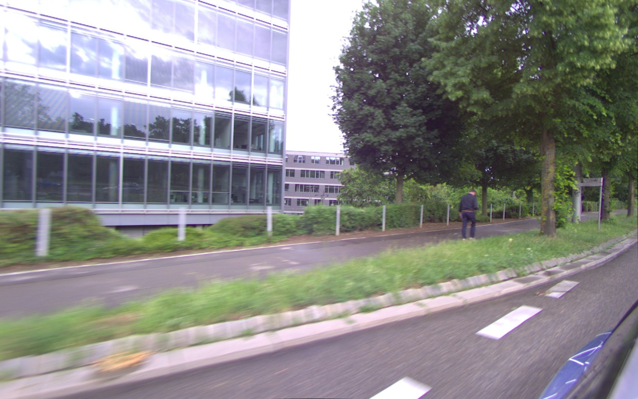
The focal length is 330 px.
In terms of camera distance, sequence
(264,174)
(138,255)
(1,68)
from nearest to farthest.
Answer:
1. (1,68)
2. (138,255)
3. (264,174)

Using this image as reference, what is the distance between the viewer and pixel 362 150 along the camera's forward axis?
17080 millimetres

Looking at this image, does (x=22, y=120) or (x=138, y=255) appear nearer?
(x=138, y=255)

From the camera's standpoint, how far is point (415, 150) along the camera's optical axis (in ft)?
45.5

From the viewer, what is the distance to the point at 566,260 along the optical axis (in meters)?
7.56

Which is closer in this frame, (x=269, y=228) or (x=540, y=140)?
(x=269, y=228)

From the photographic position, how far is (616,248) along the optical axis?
33.6 feet

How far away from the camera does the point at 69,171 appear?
1988 centimetres

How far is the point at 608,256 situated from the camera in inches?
344

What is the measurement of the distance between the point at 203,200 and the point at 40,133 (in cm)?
1012

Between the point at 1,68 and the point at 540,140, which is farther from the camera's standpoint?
the point at 540,140

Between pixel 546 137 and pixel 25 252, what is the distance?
1451cm

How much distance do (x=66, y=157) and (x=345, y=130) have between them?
1688cm

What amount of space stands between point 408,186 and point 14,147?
155ft

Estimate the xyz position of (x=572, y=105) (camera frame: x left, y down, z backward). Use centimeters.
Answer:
(-807, -271, -1033)

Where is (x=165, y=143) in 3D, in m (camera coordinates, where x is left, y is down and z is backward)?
(10.23, -3.43, -22.61)

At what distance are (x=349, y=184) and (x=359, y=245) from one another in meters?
41.1

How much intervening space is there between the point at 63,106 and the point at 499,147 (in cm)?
2623

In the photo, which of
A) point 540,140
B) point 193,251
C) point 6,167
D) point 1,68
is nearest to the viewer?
point 1,68

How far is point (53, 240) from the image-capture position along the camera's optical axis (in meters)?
6.33

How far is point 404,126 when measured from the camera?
13.0 metres

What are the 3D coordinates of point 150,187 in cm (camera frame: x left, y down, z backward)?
(1105, -57, -2212)

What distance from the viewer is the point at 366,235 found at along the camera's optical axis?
1157cm
